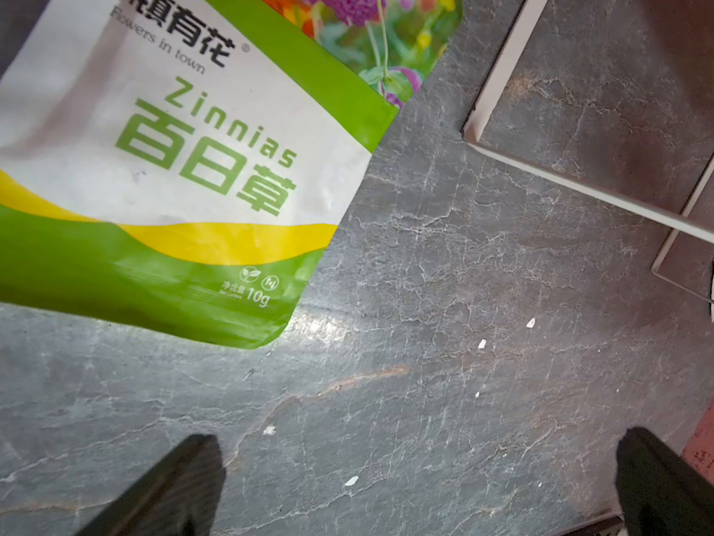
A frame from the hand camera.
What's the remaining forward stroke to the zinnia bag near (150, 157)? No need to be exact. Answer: 3 inches along the approach axis.
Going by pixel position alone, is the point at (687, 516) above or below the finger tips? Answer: The point at (687, 516) appears below the finger tips in the photo.
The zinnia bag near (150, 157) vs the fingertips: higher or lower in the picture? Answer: In the picture, the zinnia bag near (150, 157) appears higher than the fingertips.
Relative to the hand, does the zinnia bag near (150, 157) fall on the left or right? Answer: Left.
